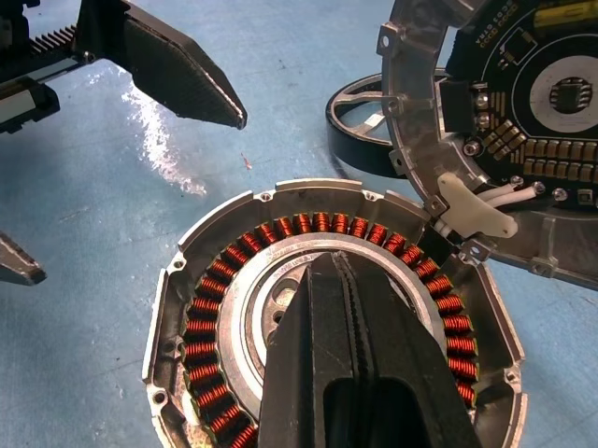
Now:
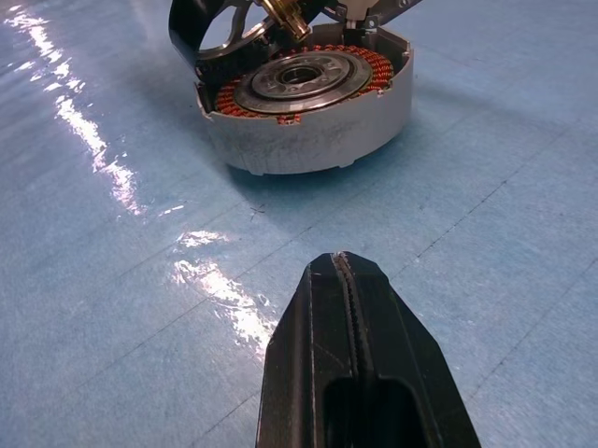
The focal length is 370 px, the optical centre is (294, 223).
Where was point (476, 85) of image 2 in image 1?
[575, 358]
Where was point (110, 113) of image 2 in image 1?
[76, 151]
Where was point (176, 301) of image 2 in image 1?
out of view
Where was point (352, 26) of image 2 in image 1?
[443, 232]
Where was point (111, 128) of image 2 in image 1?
[65, 186]
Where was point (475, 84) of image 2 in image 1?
[574, 356]
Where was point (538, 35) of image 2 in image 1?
out of view
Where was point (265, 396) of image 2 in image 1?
on the gripper
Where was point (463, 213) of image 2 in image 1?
out of view
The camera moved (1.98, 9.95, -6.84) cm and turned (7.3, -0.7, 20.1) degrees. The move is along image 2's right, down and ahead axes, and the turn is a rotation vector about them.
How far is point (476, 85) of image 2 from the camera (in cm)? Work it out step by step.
Same point in image 1: (575, 358)
Lens distortion: small
Corrected for the turn = (575, 358) rotated by (-7.3, 0.7, -20.1) degrees = (632, 301)
Shift in y = 301 - 85 = 216 px
Pixels from centre = 301 - 223 = 78 px
Depth = (focal length * move down - pixels from centre * move ahead) / shift = (370 * 9.95 - 78 * (-6.84)) / 216 = (3681.5 - (-533.52)) / 216 = 4215.02 / 216 = 19.5 cm
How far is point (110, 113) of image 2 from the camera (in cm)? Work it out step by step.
Same point in image 1: (76, 151)
Lens distortion: small
Corrected for the turn = (76, 151) rotated by (-7.3, 0.7, -20.1) degrees = (80, 276)
Shift in y = 276 - 113 = 163 px
Pixels from centre = 276 - 223 = 53 px
Depth = (focal length * move down - pixels from centre * move ahead) / shift = (370 * 9.95 - 53 * (-6.84)) / 163 = (3681.5 - (-362.52)) / 163 = 4044.02 / 163 = 24.8 cm
